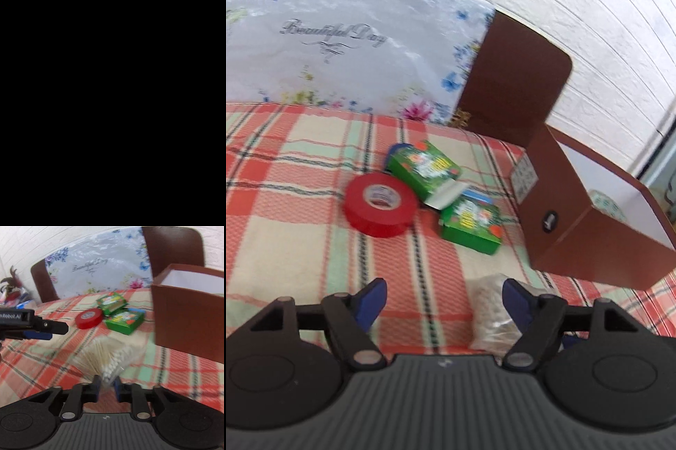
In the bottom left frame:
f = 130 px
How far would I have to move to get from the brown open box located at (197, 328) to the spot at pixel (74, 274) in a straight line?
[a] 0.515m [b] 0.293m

a

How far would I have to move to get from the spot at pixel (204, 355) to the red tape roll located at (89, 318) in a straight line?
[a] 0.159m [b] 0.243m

b

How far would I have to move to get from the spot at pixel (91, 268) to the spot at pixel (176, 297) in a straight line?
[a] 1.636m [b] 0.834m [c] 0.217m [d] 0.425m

d

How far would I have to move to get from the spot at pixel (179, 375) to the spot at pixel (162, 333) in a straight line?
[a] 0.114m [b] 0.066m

b

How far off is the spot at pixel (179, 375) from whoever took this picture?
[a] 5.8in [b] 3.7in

a

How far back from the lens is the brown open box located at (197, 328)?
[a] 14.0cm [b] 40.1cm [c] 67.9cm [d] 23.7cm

a

